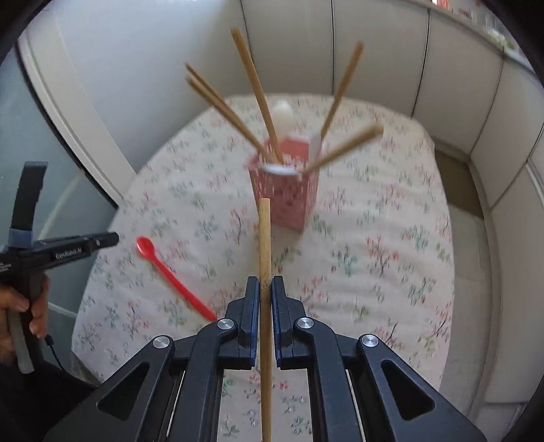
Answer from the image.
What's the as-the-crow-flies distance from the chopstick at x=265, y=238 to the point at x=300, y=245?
15.7 cm
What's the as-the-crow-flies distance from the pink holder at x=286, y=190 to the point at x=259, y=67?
97.6 cm
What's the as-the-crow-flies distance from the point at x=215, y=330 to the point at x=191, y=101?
76.8 cm
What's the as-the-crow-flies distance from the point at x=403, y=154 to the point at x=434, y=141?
73.4 cm
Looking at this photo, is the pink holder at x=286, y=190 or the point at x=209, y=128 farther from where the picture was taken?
the point at x=209, y=128
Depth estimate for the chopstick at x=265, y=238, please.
13.6 cm
